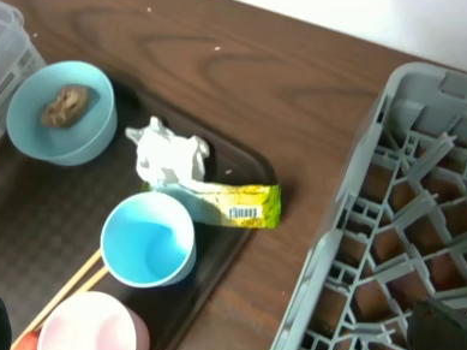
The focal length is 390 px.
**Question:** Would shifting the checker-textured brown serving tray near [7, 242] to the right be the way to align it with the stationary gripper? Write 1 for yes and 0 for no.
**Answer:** 1

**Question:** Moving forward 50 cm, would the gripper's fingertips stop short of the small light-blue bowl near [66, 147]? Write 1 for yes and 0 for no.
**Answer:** 0

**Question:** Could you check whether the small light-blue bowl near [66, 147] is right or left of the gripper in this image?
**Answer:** left

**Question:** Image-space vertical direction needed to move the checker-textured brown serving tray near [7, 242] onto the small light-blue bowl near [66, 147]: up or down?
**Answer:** up

